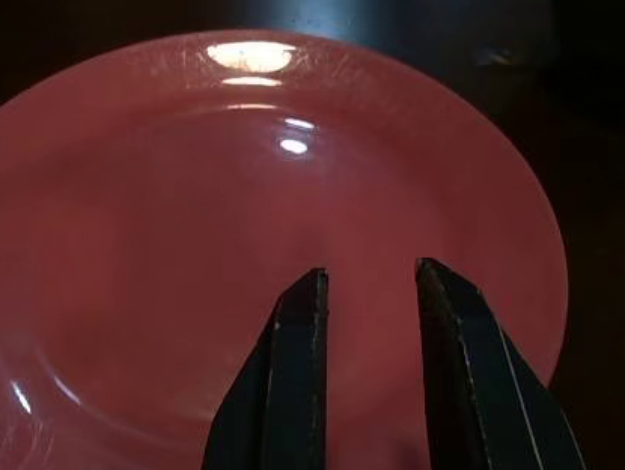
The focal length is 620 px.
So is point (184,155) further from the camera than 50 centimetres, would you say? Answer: No
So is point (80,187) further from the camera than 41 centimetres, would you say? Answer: No
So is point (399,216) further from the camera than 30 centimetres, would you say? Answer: No
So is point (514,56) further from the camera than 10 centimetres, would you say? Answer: Yes
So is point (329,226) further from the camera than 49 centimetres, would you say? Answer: No
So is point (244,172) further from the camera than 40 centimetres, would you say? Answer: No
